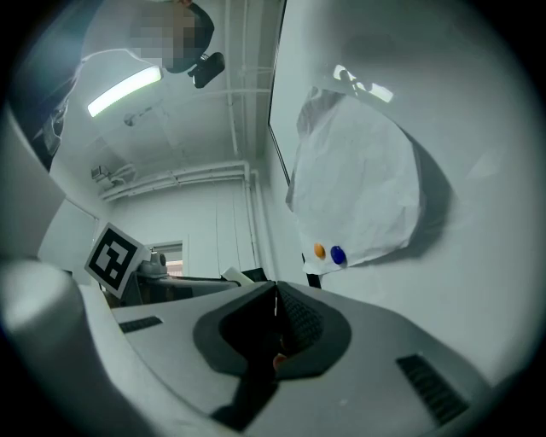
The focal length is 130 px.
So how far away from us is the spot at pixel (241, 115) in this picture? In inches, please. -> around 72.1 inches
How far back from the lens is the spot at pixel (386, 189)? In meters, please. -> around 0.086 meters
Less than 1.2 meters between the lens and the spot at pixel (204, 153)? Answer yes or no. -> no
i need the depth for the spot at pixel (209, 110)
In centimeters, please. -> around 165.6 centimeters
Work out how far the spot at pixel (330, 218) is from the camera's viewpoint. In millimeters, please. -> around 190 millimeters
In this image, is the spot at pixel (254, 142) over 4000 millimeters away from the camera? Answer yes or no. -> no
